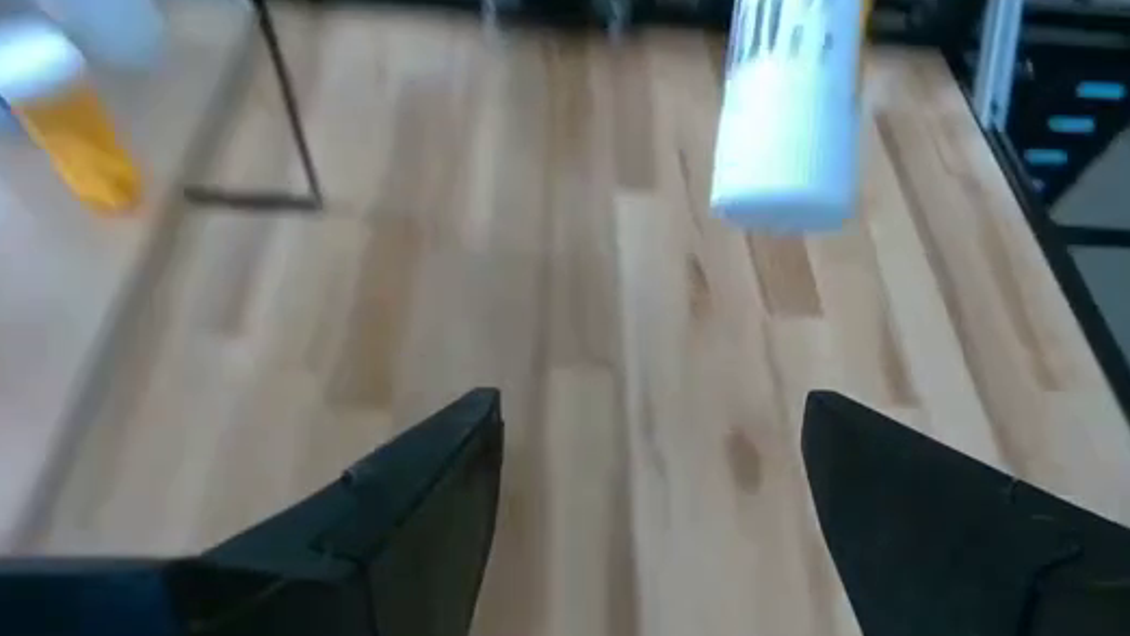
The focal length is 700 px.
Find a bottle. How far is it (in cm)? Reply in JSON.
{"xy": [29, 61], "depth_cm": 21.8}
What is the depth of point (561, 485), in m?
0.374
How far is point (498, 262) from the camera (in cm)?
45.4
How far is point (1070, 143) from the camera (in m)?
0.735
